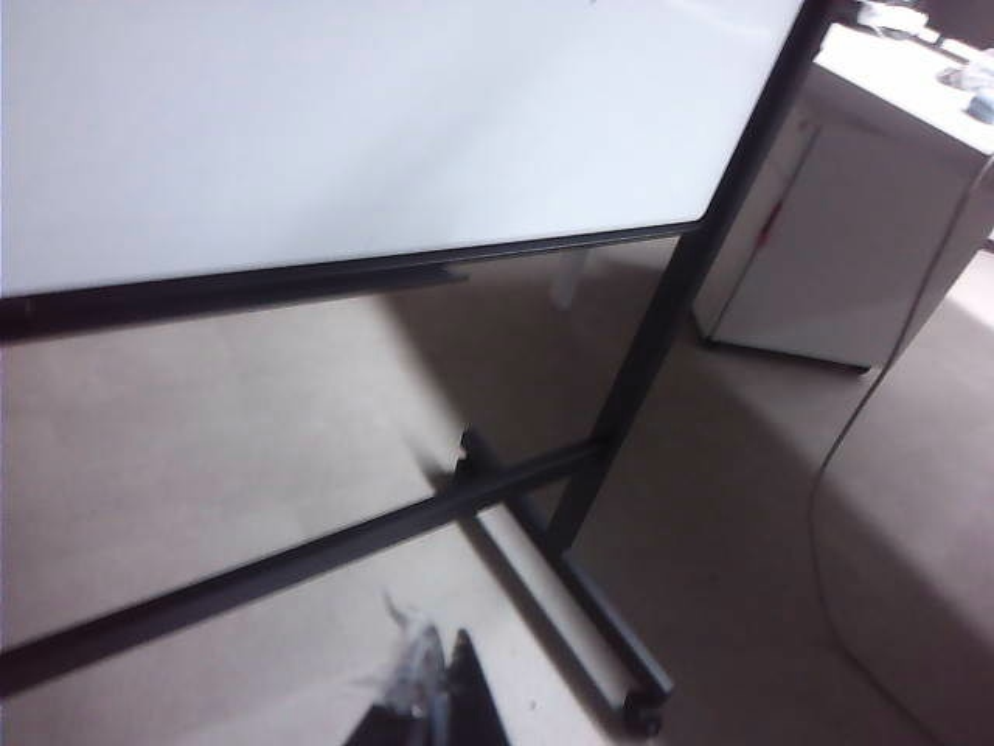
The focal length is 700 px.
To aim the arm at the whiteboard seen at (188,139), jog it 7in left and 0in up.
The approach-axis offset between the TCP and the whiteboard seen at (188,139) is 13in.
